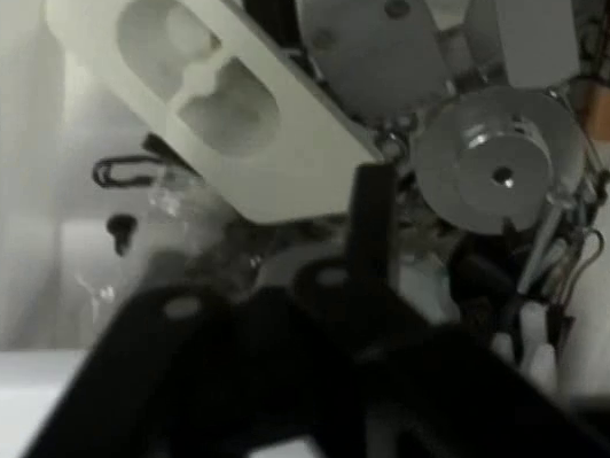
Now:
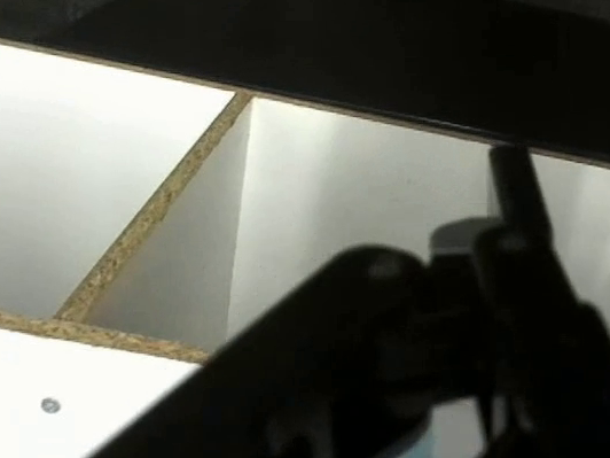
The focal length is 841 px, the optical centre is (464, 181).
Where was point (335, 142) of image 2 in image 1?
out of view
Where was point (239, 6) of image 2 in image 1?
out of view
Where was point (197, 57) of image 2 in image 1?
out of view
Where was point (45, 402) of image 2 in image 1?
out of view
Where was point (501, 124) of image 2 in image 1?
out of view
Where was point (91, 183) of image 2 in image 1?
out of view
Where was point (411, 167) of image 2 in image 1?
out of view
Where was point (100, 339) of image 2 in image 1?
out of view
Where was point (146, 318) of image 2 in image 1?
out of view
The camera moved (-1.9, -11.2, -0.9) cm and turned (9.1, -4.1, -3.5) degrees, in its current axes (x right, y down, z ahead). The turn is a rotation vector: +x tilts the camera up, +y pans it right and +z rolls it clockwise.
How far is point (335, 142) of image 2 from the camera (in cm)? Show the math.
Match in image 1: out of view, so can't triangulate
Depth ≈ 60.1 cm
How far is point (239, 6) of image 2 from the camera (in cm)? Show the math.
Match in image 1: out of view, so can't triangulate
Depth ≈ 79.2 cm
